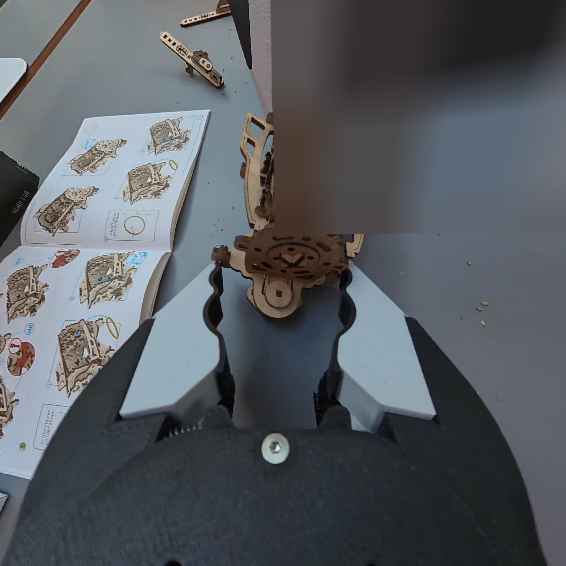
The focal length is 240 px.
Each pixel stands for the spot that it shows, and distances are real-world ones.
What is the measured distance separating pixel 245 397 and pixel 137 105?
304 mm

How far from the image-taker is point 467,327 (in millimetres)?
139

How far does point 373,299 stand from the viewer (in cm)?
10.0

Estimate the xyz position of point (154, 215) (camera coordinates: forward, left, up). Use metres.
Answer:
(0.186, 0.100, 0.053)

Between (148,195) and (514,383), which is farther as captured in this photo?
(148,195)

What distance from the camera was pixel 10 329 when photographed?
0.553 feet

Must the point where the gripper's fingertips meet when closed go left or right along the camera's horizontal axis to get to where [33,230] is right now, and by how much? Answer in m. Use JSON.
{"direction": "left", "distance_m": 0.211}

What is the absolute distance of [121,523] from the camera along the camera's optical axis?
0.041 m

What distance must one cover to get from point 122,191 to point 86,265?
0.230 feet

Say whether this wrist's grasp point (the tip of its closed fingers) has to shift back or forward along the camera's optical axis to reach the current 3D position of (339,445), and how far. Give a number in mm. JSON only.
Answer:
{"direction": "back", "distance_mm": 102}

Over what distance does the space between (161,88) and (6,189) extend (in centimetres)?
17.3

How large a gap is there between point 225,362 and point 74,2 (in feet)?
1.924

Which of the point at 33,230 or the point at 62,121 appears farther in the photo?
the point at 62,121

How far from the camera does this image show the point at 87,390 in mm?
66

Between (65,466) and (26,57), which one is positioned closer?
(65,466)

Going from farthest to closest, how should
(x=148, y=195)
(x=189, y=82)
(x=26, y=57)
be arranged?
(x=26, y=57) → (x=189, y=82) → (x=148, y=195)

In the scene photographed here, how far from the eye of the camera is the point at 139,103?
0.817ft

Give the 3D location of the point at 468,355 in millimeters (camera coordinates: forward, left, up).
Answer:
(134, -104, -41)

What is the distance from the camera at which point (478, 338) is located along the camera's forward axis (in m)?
0.136

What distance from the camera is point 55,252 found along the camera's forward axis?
19.2 centimetres

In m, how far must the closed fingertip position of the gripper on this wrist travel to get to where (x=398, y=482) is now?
0.122

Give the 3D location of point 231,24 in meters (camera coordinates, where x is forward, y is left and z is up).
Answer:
(0.273, 0.060, 0.298)

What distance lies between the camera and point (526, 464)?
115mm

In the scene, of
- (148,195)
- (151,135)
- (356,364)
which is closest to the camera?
(356,364)

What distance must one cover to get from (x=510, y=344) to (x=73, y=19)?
2.000 feet

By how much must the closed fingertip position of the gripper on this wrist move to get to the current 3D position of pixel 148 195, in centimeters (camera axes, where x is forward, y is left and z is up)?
(4.3, 11.0, 5.8)

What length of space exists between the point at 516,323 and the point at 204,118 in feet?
0.943
